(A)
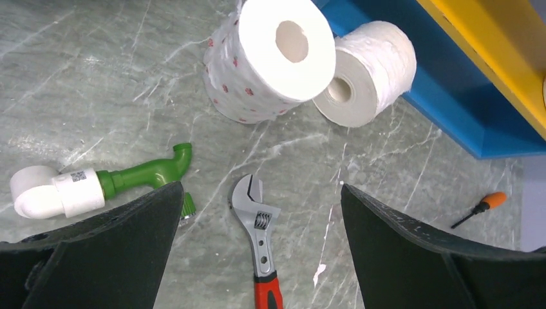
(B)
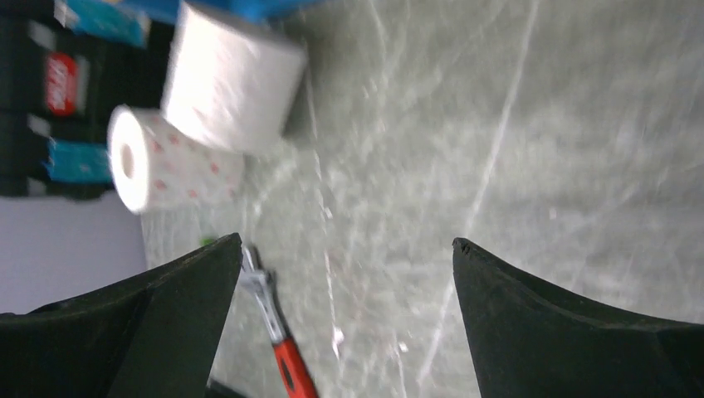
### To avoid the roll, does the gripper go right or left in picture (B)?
Right

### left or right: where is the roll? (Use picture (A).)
Right

